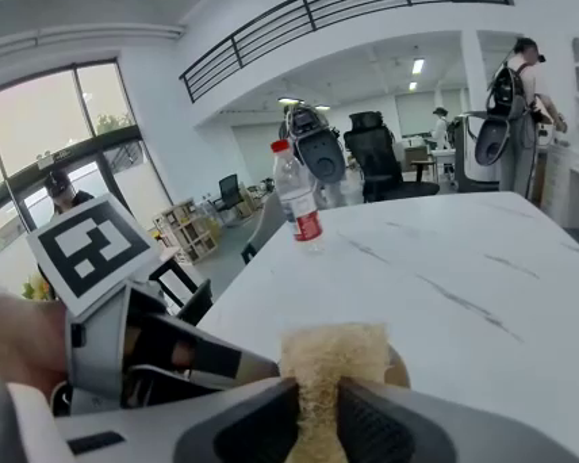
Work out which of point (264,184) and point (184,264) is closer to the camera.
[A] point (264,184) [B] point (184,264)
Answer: B
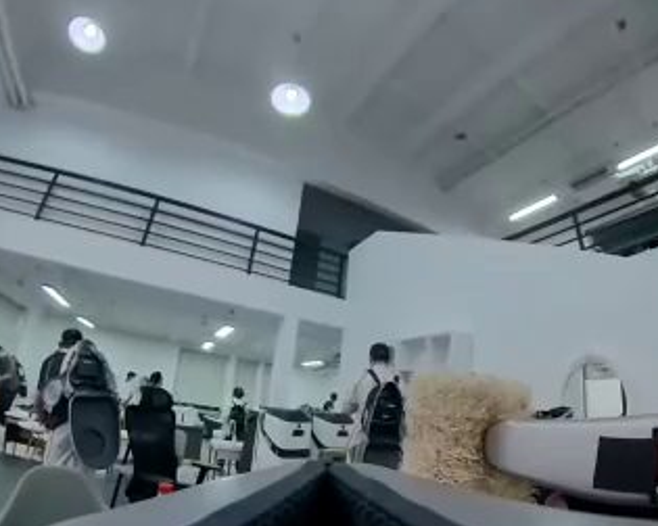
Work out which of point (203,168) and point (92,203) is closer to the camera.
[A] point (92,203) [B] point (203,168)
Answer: A
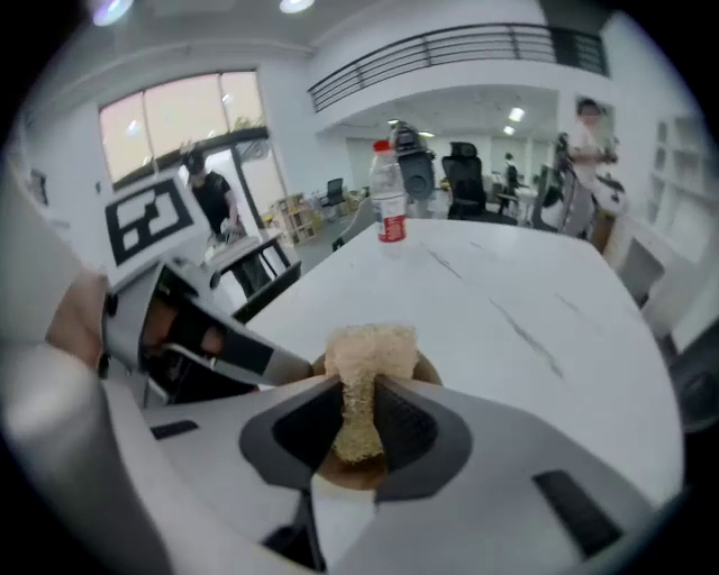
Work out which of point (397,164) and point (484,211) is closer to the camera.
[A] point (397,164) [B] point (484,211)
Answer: A
